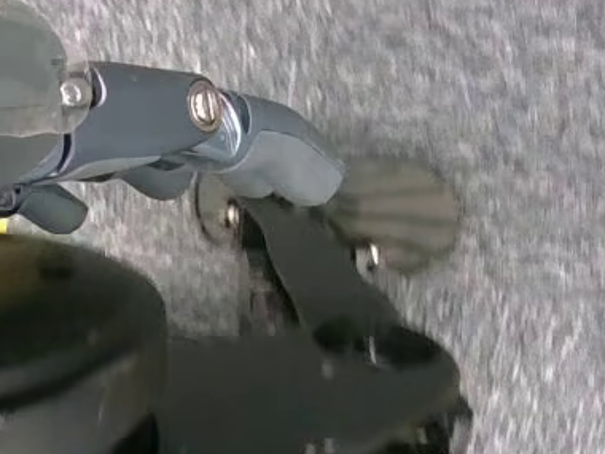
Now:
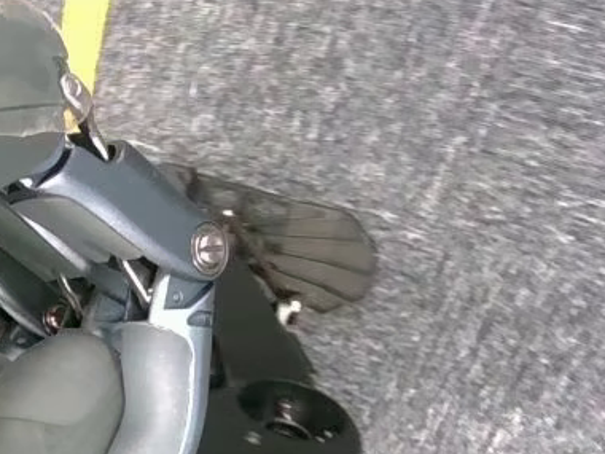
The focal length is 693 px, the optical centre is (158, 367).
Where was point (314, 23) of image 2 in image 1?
out of view
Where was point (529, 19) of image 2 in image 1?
out of view
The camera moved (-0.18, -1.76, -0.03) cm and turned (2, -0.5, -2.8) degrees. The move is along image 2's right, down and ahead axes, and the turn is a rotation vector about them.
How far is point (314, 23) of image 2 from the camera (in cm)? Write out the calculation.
Same point in image 1: out of view, so can't triangulate
Estimated depth ≈ 41.5 cm
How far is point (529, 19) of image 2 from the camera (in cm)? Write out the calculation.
Same point in image 1: out of view, so can't triangulate
Estimated depth ≈ 37.1 cm
